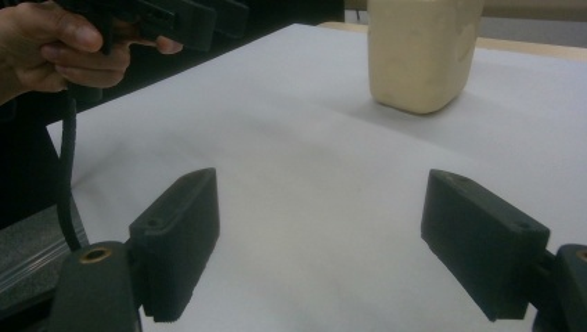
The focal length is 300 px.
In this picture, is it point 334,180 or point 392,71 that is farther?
point 392,71

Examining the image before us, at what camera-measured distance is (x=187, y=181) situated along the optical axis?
0.090 meters

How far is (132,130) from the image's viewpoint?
1.274ft

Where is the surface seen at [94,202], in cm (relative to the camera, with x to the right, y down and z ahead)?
(-18.9, 3.5, 28.6)

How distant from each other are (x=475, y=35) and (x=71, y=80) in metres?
0.367

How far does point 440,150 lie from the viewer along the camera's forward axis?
0.870 ft

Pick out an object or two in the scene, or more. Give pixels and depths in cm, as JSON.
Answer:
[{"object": "cup", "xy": [420, 53], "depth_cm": 26.4}]

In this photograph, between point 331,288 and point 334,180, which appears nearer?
point 331,288

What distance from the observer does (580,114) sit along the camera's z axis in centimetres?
27.1

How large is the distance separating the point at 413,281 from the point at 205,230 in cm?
14.2

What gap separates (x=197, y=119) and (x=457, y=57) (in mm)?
297

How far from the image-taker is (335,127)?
319mm

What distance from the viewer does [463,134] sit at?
0.276 metres

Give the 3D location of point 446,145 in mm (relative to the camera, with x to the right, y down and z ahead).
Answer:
(137, -18, 268)

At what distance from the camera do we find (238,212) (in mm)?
247

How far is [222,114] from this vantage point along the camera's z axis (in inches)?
15.16

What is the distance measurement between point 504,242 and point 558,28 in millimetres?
1785

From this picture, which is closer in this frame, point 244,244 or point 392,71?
point 244,244
